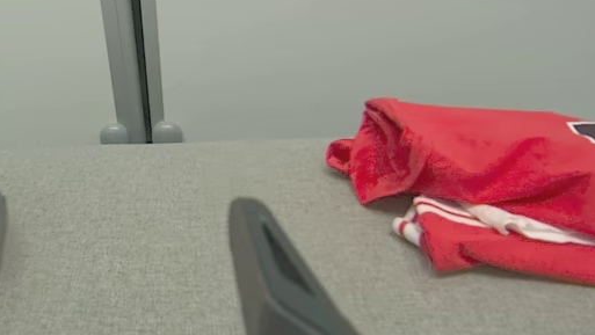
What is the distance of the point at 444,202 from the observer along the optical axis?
1.150 feet

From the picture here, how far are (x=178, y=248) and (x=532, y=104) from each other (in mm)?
568

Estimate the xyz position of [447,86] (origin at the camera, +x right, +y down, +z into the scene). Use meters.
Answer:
(0.166, -0.095, 0.741)

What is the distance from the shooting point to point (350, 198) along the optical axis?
14.73 inches

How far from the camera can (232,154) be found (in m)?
0.431

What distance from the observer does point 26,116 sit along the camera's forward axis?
695 millimetres

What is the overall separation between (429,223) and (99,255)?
6.93 inches

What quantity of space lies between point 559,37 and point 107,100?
0.518 metres

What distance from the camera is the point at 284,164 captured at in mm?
417

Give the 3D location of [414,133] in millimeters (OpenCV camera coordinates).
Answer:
(60, -18, 340)

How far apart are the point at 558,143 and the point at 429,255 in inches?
4.00

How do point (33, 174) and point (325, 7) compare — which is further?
point (325, 7)

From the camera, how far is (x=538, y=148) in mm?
351

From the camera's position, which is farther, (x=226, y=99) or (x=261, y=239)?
(x=226, y=99)

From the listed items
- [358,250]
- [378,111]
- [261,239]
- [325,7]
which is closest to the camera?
[261,239]

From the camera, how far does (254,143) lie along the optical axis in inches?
17.62

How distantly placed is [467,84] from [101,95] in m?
0.436

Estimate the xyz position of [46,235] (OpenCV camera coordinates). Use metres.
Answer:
(-0.146, 0.041, 0.314)

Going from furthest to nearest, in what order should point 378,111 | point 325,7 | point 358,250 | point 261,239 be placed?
point 325,7 → point 378,111 → point 358,250 → point 261,239

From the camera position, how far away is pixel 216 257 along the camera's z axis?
31.0 centimetres

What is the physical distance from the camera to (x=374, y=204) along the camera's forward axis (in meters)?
0.370

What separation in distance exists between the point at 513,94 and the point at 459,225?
0.469m

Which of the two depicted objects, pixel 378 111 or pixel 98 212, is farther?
pixel 378 111
